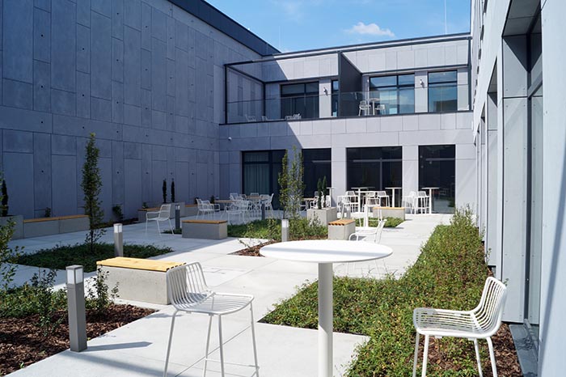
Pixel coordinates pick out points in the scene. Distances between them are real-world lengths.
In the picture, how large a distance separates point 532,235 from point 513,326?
38.8 inches

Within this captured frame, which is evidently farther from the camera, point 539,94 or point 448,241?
point 448,241

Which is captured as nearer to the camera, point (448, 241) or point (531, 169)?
point (531, 169)

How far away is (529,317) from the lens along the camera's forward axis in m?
4.64

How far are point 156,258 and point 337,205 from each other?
44.2ft

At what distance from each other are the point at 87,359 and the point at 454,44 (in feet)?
79.9

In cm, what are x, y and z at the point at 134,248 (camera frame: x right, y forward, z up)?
(-346, 1055, -141)

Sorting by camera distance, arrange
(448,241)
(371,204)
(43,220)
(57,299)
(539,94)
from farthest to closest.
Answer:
(371,204) > (43,220) > (448,241) > (57,299) > (539,94)

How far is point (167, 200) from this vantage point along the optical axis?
66.0ft

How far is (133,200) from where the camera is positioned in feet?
59.7

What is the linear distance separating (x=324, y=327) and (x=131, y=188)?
52.4 feet

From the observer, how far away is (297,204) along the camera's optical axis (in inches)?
498

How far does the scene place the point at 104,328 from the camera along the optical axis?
5.21 metres

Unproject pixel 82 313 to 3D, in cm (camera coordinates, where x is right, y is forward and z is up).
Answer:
(-202, 455, -126)

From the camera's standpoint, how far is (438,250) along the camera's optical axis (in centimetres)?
879

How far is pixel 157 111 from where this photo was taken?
64.5ft

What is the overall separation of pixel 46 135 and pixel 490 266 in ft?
44.1

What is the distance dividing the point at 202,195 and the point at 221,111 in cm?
500

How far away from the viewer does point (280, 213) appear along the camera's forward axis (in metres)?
20.4

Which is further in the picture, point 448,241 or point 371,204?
point 371,204

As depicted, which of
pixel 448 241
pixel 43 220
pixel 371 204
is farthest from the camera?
pixel 371 204

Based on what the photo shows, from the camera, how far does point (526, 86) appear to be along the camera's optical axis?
495 cm

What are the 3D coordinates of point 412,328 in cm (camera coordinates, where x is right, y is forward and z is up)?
(131, 457, -141)
